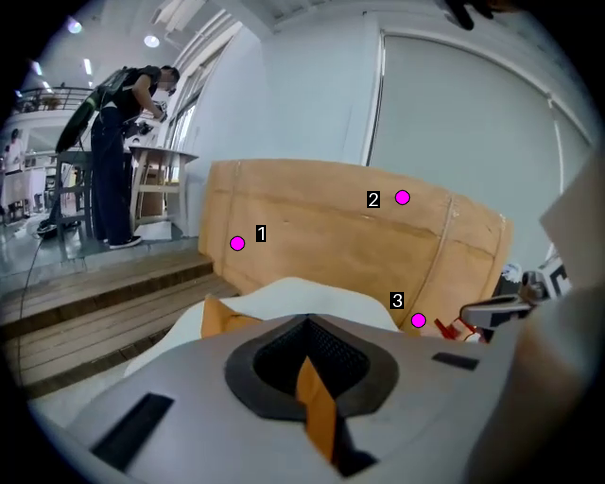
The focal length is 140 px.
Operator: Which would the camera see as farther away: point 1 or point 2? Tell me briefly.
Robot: That's point 1.
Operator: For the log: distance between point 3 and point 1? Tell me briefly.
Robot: About 115.6 cm, straight-line.
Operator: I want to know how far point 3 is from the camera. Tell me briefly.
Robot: Roughly 52.2 cm.
